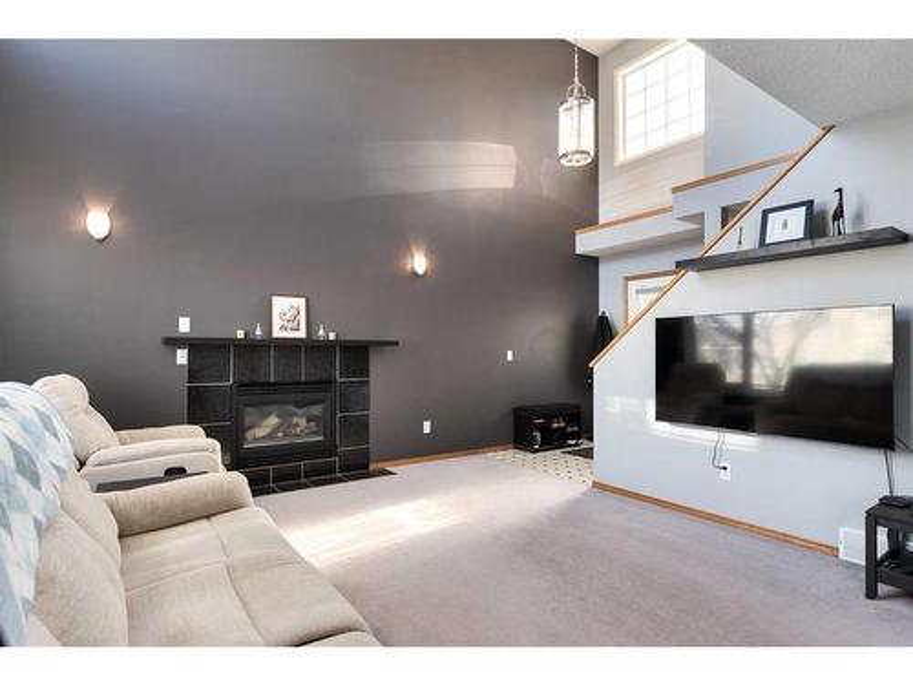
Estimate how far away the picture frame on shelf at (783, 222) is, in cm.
307.6
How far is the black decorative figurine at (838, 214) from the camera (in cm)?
286.9
